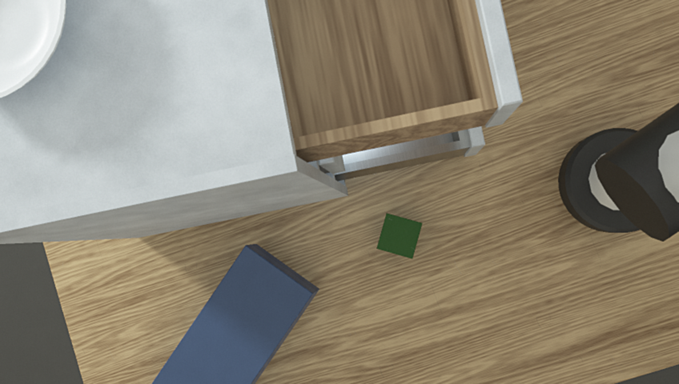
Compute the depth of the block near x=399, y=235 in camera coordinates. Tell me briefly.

Somewhere near 59 cm.

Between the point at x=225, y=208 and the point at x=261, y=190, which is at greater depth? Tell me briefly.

the point at x=225, y=208

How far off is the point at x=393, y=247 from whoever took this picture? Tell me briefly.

I'd say 59 cm.

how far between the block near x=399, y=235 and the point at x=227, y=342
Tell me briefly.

My estimate is 21 cm.

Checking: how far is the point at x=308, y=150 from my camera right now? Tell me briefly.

The depth is 38 cm.

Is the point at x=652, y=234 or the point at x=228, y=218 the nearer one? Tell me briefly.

Pretty sure it's the point at x=652, y=234.

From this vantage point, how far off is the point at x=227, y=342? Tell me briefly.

I'd estimate 60 cm.

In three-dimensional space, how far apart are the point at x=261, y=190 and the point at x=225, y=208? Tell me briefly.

Somewhere around 10 cm.

